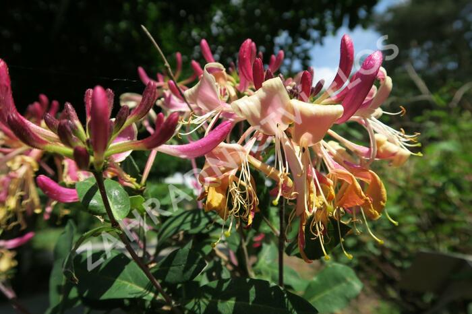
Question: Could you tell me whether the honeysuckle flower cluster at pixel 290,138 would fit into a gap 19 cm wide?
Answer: yes

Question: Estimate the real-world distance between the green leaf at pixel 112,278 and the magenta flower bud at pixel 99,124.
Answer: 8.2 cm

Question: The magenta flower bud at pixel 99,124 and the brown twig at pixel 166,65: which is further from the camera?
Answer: the brown twig

